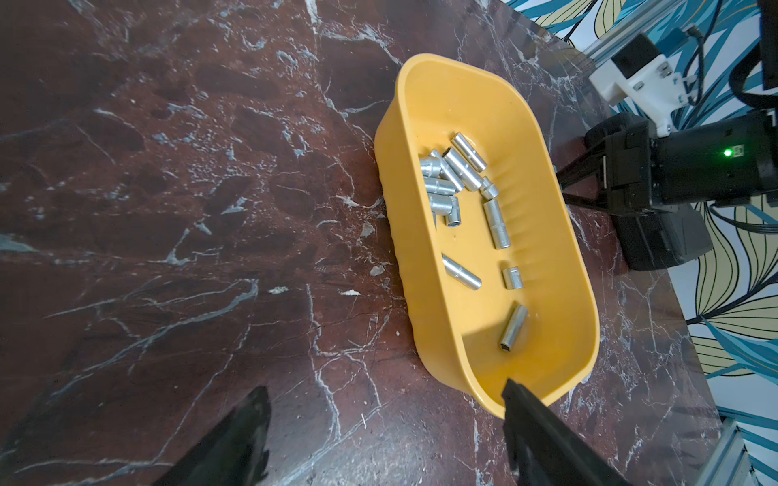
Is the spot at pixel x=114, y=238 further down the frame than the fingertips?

No

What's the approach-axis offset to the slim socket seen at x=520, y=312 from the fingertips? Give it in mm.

Around 146 mm

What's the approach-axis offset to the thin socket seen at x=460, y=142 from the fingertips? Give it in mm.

Around 237 mm

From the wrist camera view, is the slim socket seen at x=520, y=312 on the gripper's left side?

No

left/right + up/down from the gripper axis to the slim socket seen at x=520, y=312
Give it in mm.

129 mm to the right, then 90 mm down

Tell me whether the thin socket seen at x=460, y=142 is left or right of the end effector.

Right

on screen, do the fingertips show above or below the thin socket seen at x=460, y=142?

Below

